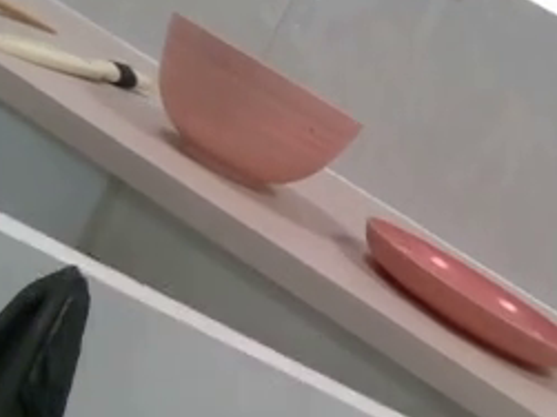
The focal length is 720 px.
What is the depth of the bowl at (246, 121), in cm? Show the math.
True size: about 12.3 cm
Edges: (160, 70), (324, 168)
Size in pixels = sqrt((324 - 160)^2 + (168 - 70)^2) = 191 px
Depth = focal length * true size / size in pixels = 720 * 12.3 / 191 = 46.4 cm
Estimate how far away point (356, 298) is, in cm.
34.4
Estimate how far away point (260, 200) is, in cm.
43.8
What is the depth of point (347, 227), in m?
0.52
